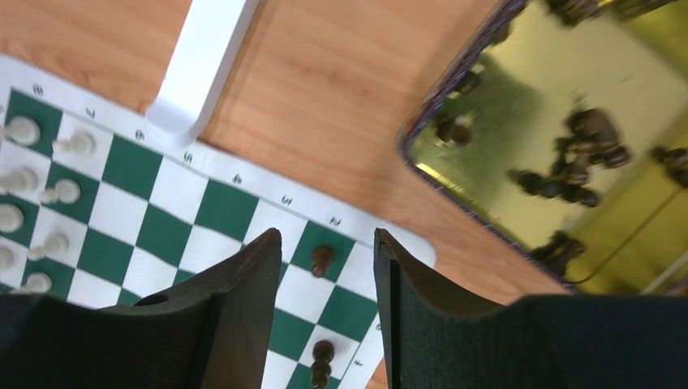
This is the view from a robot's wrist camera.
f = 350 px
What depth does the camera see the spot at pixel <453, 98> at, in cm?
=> 22.6 cm
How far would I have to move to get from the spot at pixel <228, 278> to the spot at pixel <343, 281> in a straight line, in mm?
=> 175 mm
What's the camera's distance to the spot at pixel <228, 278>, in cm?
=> 8.9 cm
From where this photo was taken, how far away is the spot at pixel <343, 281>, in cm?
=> 25.6 cm
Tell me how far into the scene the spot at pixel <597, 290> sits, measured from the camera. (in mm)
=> 250 mm
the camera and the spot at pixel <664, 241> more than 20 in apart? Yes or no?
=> no
